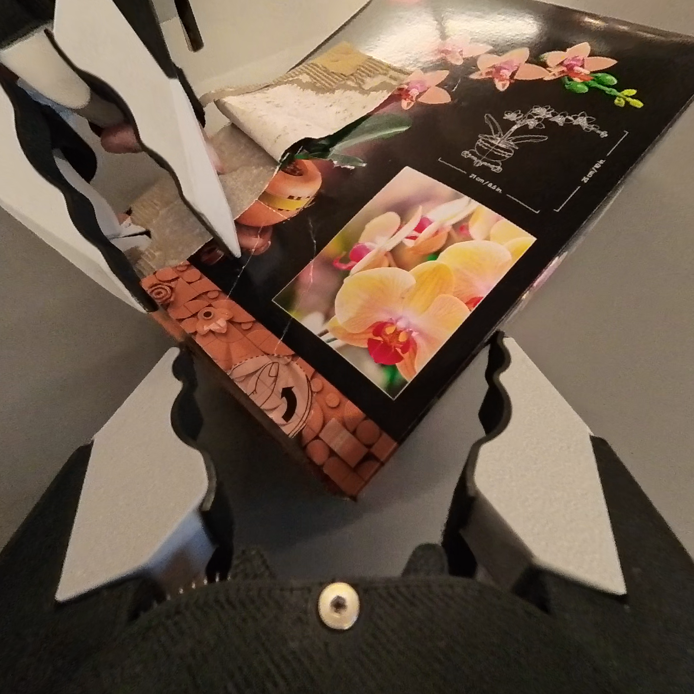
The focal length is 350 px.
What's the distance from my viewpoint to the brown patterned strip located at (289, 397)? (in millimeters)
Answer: 121
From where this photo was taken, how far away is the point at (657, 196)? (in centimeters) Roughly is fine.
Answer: 21
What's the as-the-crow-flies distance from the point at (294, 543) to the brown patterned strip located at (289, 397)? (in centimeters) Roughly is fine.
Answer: 8
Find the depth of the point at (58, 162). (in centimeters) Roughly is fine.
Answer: 15
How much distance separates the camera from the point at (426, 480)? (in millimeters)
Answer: 163
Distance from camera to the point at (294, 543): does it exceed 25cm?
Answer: No.
